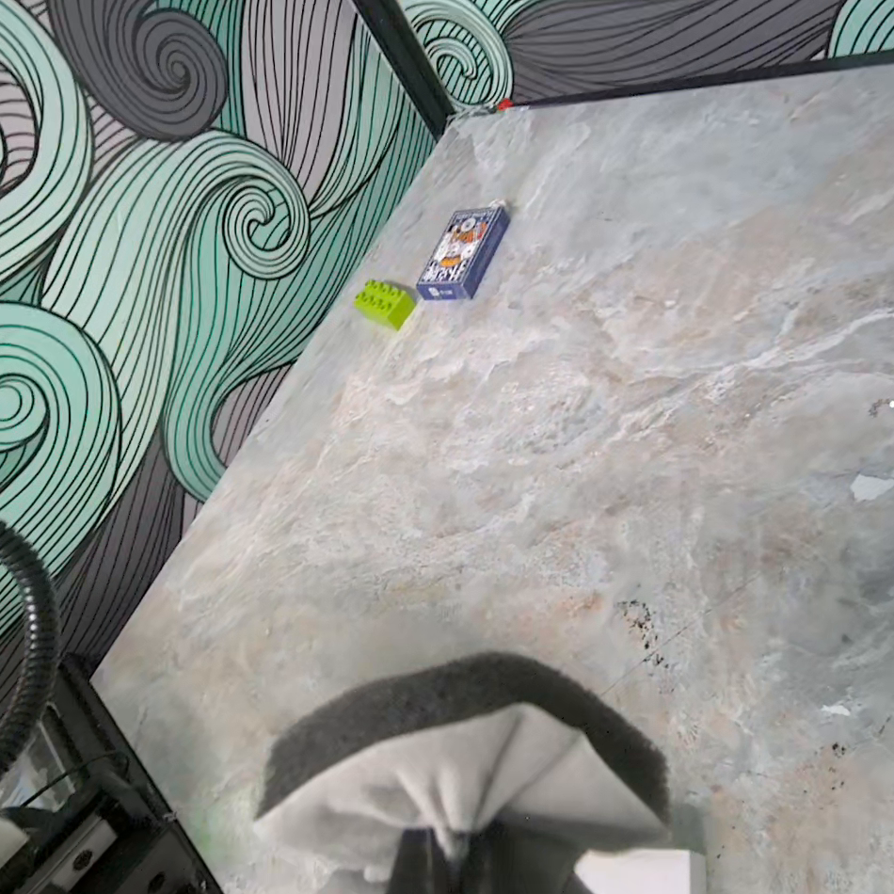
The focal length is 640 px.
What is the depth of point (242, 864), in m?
0.42
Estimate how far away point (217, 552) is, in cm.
60.0
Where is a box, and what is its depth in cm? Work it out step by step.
Location: (473, 235)
Endpoints: (440, 298), (490, 206)
Apparent size = √((490 - 440)² + (298 - 206)²) = 105 px
True size ≈ 9.9 cm
Distance = focal length × true size / apparent size = 640 × 9.9 / 105 = 60.3 cm
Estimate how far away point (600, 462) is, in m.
0.43
